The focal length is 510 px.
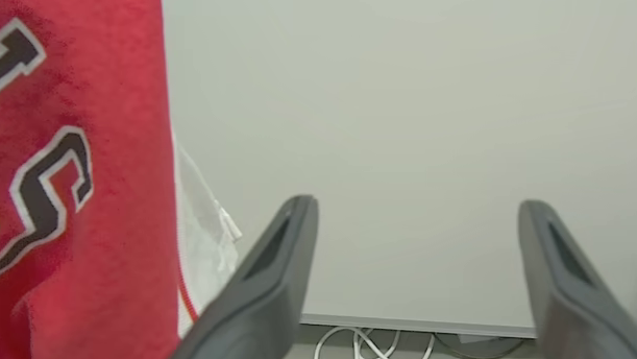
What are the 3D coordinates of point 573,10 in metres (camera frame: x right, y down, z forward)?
(0.303, -0.204, 0.568)

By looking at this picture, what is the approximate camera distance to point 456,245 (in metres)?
0.735

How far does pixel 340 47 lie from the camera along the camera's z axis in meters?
0.684

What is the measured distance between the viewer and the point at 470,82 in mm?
641

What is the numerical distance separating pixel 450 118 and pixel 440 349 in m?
0.418

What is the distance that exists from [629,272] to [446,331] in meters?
0.297

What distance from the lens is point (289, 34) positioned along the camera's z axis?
2.299 feet

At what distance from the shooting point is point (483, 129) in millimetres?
658

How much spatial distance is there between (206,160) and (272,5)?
0.836ft

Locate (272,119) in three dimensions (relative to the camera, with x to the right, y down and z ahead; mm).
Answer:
(-63, -85, 756)

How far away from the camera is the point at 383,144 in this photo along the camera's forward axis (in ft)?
2.345

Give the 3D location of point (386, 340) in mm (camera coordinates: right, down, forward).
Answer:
(118, 284, 890)

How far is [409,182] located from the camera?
0.723 meters

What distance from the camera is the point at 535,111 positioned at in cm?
62.6

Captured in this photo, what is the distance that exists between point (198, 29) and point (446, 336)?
0.625 m

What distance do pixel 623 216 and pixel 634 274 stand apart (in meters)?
0.098

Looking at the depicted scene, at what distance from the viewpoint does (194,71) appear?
76.9 centimetres

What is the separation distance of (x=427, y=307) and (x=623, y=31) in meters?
0.490
